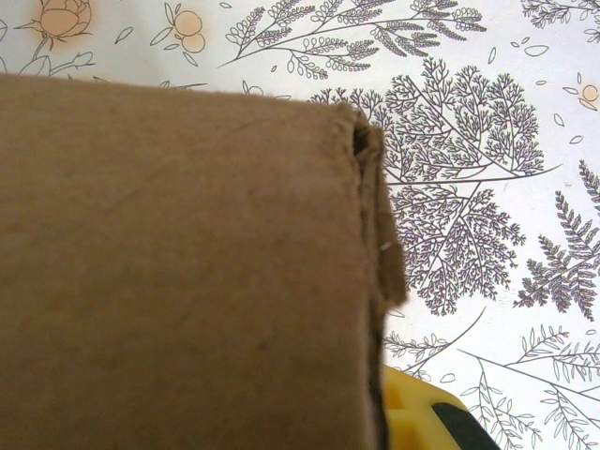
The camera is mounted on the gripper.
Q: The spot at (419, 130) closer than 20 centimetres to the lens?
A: yes
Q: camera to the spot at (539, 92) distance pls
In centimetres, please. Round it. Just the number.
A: 16
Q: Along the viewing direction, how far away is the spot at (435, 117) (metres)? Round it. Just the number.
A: 0.15
